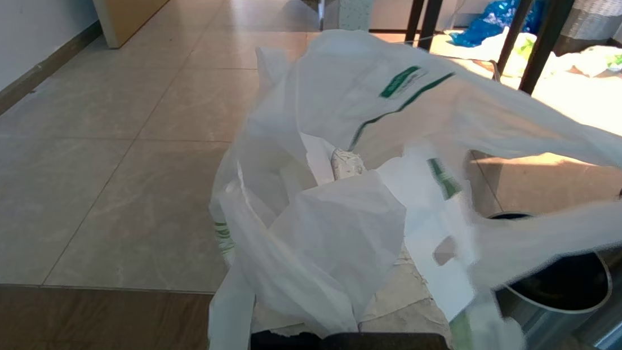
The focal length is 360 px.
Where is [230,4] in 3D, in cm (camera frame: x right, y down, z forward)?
(-58.1, -121.3, 259.8)

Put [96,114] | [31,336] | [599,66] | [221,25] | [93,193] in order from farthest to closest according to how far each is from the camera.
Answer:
[221,25] > [599,66] > [96,114] > [93,193] > [31,336]

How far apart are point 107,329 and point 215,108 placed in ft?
3.125

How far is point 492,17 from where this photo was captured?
2.081m

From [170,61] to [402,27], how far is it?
1336 mm

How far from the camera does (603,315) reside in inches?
29.59

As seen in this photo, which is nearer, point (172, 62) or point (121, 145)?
point (121, 145)

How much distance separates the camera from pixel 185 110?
1.481 meters

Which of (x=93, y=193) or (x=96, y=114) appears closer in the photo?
(x=93, y=193)

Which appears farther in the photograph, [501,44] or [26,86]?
[501,44]

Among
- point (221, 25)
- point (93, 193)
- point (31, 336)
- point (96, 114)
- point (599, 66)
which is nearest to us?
point (31, 336)

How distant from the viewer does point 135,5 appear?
210.0 centimetres

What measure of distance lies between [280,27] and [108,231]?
1700mm

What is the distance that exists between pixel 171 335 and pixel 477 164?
3.495ft

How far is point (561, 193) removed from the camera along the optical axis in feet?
3.879

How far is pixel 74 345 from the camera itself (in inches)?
29.02

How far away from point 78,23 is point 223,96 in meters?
1.027

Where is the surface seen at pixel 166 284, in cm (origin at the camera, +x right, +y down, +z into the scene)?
(-35.1, 26.6, 86.1)

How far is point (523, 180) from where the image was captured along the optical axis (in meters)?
1.218

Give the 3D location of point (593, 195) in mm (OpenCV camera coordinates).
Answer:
(890, 64, 1178)

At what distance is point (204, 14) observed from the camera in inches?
94.80

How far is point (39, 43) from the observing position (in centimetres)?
162.4

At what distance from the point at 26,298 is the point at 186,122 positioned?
31.46 inches
